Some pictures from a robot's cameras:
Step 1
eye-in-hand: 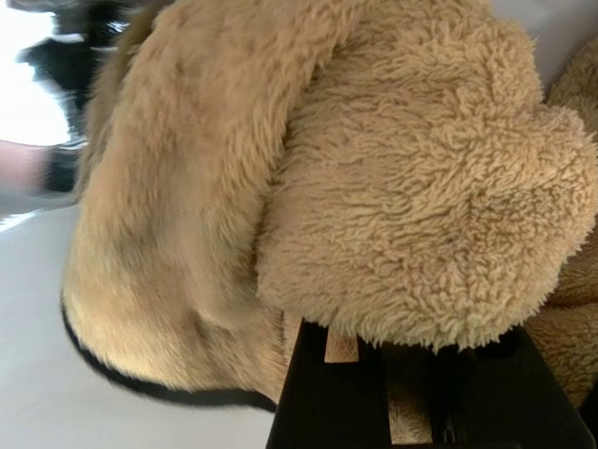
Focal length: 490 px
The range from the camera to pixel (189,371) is 116 mm.
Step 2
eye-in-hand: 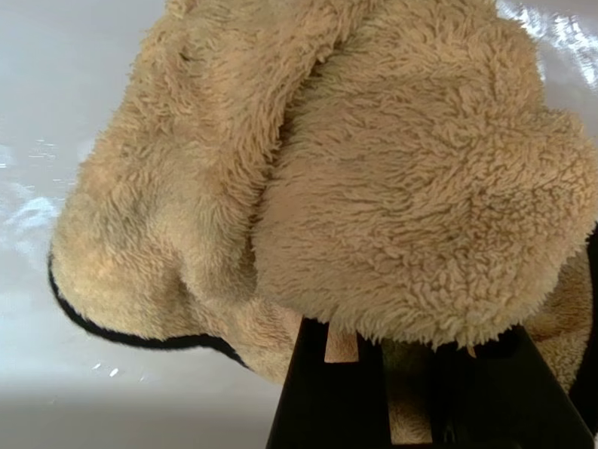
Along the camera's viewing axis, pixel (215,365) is 219 mm out.
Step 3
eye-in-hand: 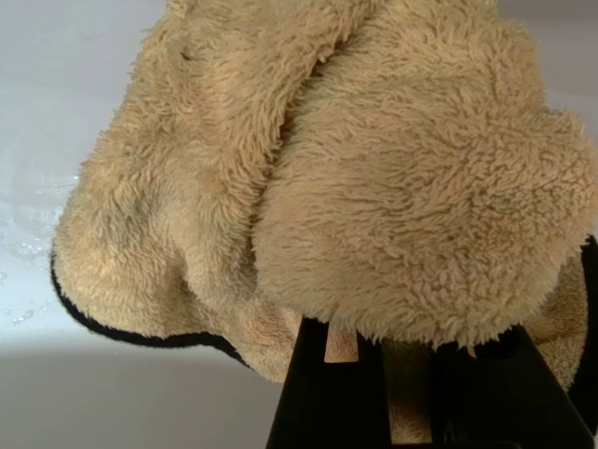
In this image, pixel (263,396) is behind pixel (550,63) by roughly 58 mm.
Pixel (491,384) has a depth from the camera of 75 mm.
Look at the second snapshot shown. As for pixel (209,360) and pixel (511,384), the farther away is pixel (209,360).
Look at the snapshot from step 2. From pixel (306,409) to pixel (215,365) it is 153 mm.
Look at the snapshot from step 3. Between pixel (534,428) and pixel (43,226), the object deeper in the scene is pixel (43,226).
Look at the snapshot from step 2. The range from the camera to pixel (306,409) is 74 mm.
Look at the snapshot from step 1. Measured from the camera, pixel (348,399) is 75 mm away.
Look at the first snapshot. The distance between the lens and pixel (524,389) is 73 mm.
